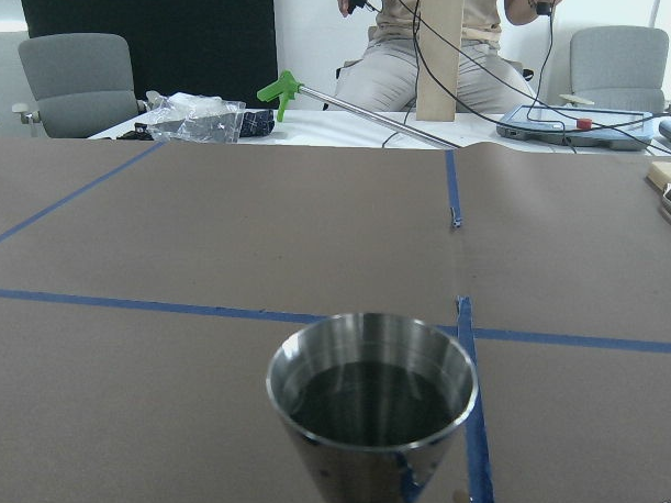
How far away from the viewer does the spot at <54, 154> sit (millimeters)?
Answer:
694
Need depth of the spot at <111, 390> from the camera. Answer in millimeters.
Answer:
282
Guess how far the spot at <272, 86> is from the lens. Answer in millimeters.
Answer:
1249
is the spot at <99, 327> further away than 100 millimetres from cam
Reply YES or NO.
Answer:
YES
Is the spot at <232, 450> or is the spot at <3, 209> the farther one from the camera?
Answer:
spot at <3, 209>
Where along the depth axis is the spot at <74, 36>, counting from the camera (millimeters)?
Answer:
2169
